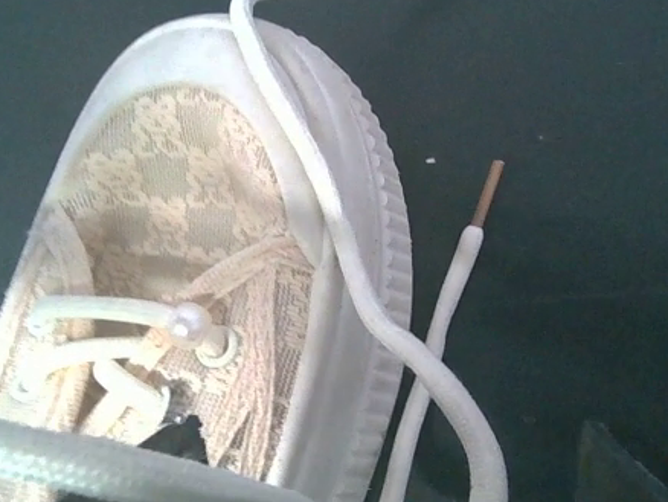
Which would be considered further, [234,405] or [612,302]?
[612,302]

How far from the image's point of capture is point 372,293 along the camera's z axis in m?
0.122

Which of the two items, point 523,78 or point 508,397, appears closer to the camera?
point 508,397

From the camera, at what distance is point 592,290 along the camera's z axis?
14.9cm

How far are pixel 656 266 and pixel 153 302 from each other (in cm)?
12.1

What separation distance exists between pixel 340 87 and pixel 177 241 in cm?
5.7

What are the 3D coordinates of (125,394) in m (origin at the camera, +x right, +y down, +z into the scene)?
(-0.042, 0.029, 0.125)

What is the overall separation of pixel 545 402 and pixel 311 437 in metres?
0.061

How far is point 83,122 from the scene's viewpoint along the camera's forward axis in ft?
0.516

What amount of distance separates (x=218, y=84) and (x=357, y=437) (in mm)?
88

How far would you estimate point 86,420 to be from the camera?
0.127m

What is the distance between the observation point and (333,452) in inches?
5.10

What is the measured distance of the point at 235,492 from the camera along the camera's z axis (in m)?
0.079

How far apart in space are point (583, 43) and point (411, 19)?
55 mm

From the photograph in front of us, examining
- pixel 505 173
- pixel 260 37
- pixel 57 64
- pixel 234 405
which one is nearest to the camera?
pixel 234 405

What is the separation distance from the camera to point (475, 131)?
0.569 feet

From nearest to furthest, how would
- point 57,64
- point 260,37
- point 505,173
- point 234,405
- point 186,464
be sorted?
1. point 186,464
2. point 234,405
3. point 260,37
4. point 505,173
5. point 57,64

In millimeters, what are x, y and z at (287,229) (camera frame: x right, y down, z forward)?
(-10, -5, 131)

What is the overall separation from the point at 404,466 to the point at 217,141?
9.0cm

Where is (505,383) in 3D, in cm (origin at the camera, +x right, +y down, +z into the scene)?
(4.4, 3.4, 15.0)

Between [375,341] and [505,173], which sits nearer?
[375,341]

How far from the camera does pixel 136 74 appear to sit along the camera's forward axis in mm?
153

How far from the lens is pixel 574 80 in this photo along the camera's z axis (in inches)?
6.61
